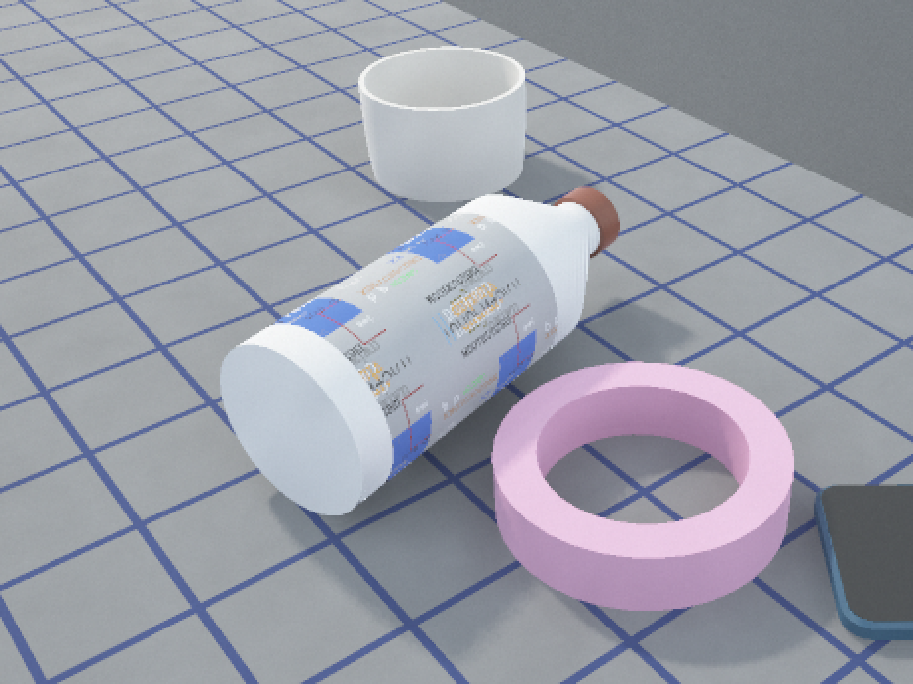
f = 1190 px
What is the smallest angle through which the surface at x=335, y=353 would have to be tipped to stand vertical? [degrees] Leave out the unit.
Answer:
65
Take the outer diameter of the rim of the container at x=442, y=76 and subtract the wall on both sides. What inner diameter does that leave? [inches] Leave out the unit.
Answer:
3.3
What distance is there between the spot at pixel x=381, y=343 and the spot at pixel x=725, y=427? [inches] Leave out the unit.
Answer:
5.2
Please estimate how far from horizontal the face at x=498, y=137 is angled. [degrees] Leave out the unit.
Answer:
88
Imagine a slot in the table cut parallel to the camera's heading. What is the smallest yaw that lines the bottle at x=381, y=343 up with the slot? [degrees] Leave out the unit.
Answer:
42
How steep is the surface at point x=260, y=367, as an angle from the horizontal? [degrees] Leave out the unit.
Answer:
90
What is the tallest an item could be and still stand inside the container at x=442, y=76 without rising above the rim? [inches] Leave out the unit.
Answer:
1.9
